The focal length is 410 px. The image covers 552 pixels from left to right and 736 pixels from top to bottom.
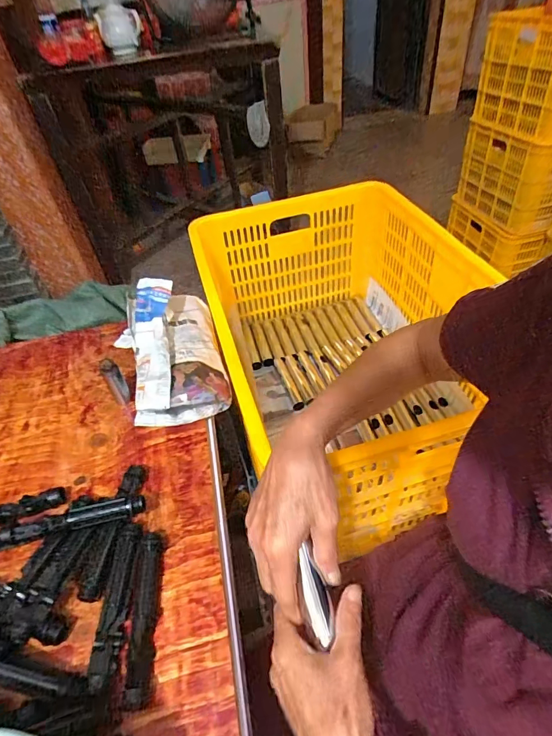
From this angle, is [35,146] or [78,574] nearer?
[78,574]

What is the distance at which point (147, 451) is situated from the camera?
54.1 cm

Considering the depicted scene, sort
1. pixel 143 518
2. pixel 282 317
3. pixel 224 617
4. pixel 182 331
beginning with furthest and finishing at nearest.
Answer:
pixel 282 317
pixel 182 331
pixel 143 518
pixel 224 617

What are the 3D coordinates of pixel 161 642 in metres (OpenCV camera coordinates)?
(-0.107, 0.256, 0.384)

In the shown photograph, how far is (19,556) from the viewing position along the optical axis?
456 millimetres

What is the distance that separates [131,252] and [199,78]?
940 mm

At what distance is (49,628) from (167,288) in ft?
1.506

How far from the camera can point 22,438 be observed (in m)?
0.573

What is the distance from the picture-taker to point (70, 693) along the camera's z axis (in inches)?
13.70

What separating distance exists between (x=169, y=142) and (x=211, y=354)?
2.313 m

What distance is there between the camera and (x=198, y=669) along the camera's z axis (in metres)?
0.367

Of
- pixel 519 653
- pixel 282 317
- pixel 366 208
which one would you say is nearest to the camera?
pixel 519 653

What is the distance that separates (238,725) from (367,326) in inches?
36.50

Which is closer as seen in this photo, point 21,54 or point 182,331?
point 182,331

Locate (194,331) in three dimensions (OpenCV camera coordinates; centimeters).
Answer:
(-12.9, -5.8, 65.4)

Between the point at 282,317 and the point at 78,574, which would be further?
the point at 282,317

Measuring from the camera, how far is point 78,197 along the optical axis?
1900 millimetres

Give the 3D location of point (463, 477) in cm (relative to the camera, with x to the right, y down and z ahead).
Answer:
(13.3, 7.8, 29.1)

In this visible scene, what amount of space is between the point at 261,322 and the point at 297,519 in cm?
76.7

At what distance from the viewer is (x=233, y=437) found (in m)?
1.065

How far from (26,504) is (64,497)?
0.133ft

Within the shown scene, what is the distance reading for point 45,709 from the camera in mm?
344

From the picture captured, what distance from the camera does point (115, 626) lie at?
15.25 inches
